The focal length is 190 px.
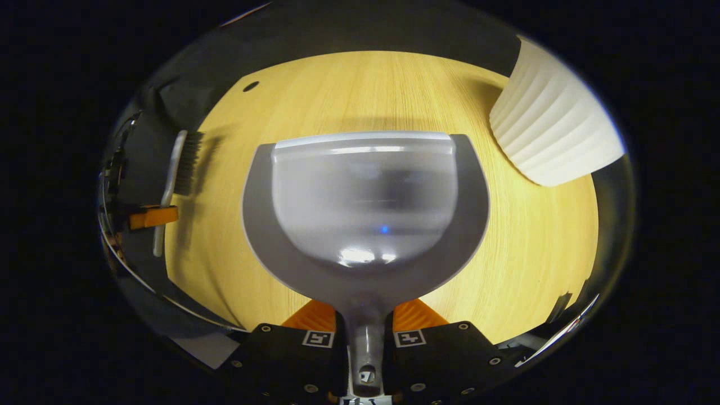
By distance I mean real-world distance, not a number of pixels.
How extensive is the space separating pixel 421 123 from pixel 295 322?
0.29 metres

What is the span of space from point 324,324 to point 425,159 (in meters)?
0.17

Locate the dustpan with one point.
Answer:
[365, 214]

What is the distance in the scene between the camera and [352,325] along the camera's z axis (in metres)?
0.08

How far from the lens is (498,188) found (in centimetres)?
19.2

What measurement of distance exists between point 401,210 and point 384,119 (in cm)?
17.7

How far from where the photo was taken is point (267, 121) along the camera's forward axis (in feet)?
0.94

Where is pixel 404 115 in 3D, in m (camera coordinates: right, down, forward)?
(0.067, -0.162, 0.241)

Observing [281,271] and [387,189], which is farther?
[387,189]

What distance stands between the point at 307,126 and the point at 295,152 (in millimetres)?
139

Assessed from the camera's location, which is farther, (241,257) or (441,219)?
(241,257)

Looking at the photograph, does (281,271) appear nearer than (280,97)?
Yes

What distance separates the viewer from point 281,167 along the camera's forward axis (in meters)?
0.16

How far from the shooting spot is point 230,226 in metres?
0.24

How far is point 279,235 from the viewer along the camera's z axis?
0.14 meters

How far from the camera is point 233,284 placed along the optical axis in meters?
0.21

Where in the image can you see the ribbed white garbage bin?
(554, 135)

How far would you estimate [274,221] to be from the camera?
146 millimetres

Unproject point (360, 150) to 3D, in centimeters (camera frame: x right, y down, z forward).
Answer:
(-0.1, -5.9, 15.9)
